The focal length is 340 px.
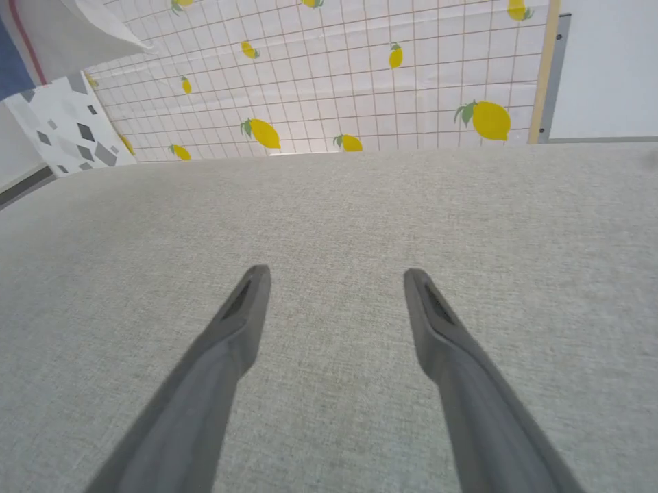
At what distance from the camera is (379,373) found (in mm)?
160

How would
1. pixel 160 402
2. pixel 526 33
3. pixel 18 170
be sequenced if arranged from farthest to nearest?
pixel 18 170 > pixel 526 33 > pixel 160 402

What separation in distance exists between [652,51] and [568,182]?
2.720ft

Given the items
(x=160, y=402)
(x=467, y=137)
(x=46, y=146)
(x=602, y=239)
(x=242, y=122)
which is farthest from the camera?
(x=46, y=146)

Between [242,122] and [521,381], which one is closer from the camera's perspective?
[521,381]

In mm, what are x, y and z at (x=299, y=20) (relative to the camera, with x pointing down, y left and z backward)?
(-510, 65, -751)

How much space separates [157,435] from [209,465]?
0.043ft

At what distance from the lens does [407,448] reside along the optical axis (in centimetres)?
13.5

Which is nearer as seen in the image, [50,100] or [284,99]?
[284,99]

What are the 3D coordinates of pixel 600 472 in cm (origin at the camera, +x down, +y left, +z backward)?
(8.0, -9.6, -11.6)

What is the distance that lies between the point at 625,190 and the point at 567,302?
0.440 ft

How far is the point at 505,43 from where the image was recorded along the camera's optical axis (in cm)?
65.9

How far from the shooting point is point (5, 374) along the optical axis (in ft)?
0.677

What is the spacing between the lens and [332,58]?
78.1cm

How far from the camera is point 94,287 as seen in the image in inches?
9.98

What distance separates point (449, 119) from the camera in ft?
2.578

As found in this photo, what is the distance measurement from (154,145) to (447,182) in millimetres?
1136

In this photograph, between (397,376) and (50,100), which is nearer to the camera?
(397,376)

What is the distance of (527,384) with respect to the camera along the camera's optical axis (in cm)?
14.4

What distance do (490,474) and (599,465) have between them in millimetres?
99

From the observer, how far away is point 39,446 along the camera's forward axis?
6.54 inches

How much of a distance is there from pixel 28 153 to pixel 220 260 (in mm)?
2110

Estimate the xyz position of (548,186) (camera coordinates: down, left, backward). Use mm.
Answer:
(-46, -167, -256)
